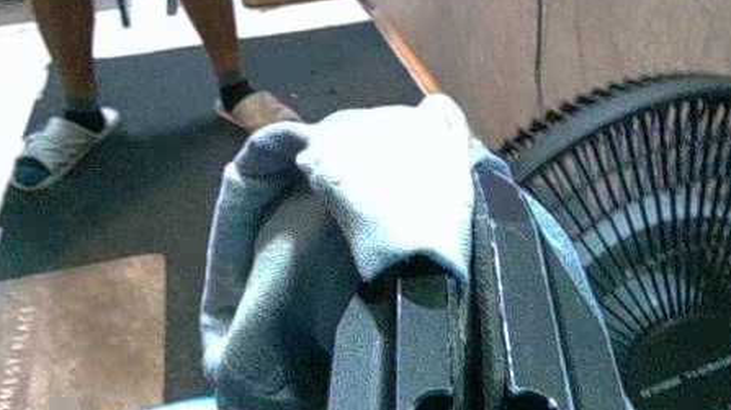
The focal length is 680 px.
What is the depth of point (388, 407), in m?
0.065
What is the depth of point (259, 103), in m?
1.362
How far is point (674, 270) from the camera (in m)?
0.386
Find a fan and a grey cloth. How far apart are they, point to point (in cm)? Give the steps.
Fan: at (717, 200), depth ≈ 38.0 cm
Grey cloth: at (327, 203), depth ≈ 8.7 cm
Difference across the image ≈ 20.5 cm
Depth difference = 38.0 - 8.7 = 29.3 cm
Straight-line distance = sqrt(difference across the image^2 + depth difference^2) = sqrt(20.5^2 + 29.3^2) = 35.8 cm
